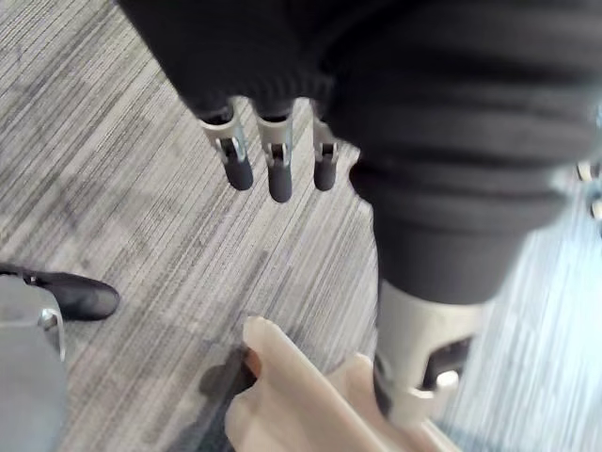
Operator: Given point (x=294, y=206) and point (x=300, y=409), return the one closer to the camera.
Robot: point (x=300, y=409)
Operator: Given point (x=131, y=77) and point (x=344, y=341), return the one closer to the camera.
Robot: point (x=131, y=77)
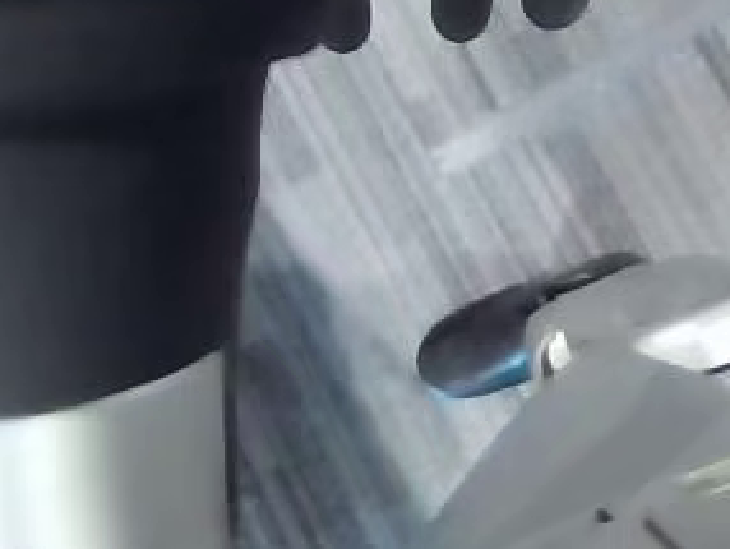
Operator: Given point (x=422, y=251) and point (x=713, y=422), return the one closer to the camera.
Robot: point (x=713, y=422)
